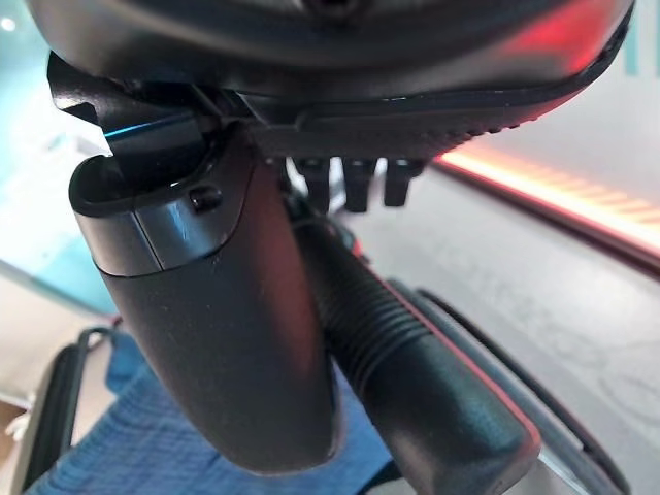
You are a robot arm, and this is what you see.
Point [228, 335] sits 6.2 cm from the camera.
Of point [398, 439] and point [642, 423], the one with the larger depth is point [642, 423].
The distance from the camera to point [225, 369] is 6.4 cm.
Relative to the camera, point [215, 185] sits at a depth of 5.4 cm.
The scene depth at point [366, 89] is 5.1 cm.
From the viewpoint of this photo, point [101, 216] is 5.1 cm away.
